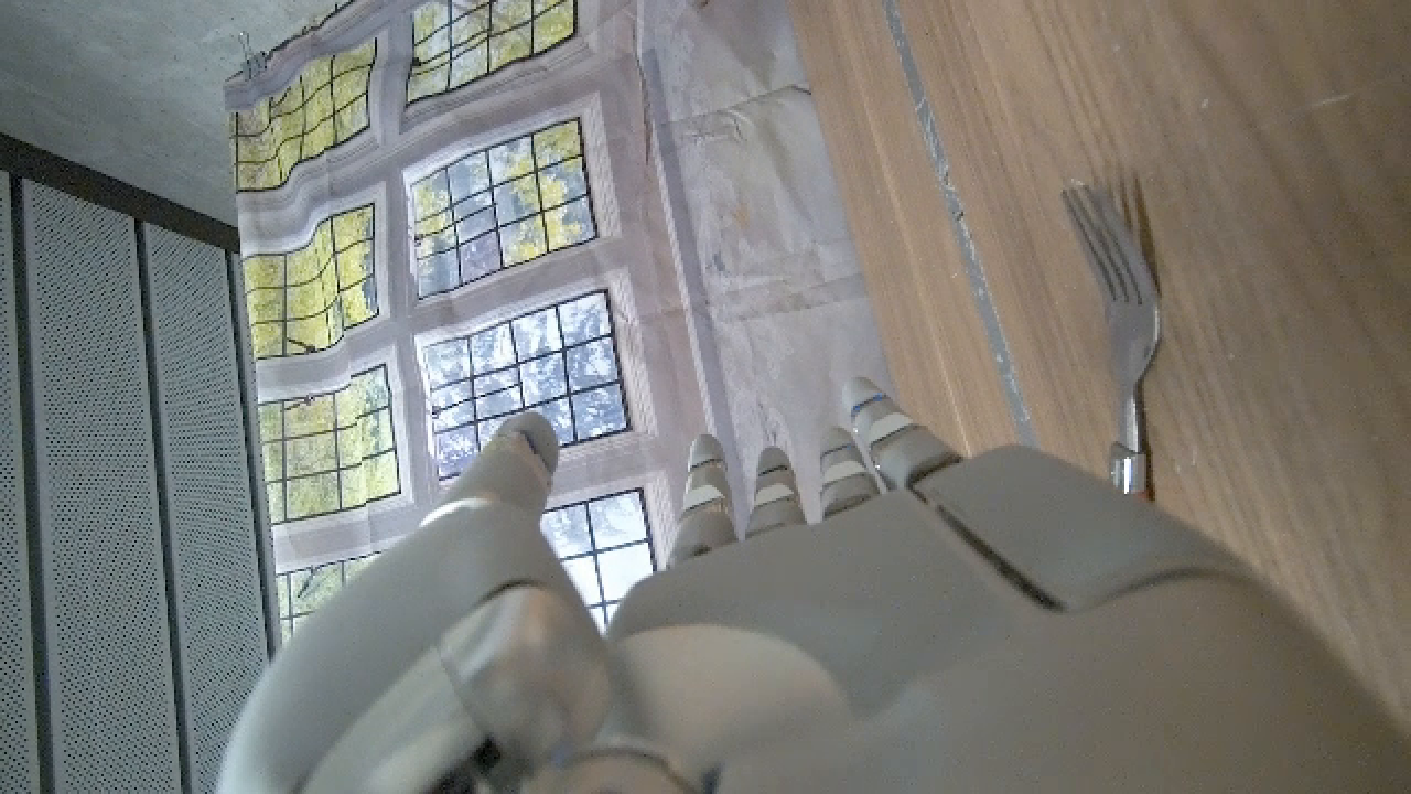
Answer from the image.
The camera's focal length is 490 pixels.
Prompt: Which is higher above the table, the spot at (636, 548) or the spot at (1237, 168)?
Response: the spot at (636, 548)

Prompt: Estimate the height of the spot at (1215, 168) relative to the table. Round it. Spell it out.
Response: zero centimetres

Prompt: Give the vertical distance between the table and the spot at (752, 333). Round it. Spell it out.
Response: fourteen centimetres

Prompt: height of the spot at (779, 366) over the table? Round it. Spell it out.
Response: eleven centimetres

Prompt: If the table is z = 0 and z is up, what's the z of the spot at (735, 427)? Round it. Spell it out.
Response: eighteen centimetres

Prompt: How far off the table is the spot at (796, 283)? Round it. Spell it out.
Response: seven centimetres

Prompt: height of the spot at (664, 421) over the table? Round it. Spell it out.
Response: twenty-six centimetres

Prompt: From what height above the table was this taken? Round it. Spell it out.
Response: thirteen centimetres

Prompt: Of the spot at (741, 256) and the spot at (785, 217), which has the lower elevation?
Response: the spot at (785, 217)

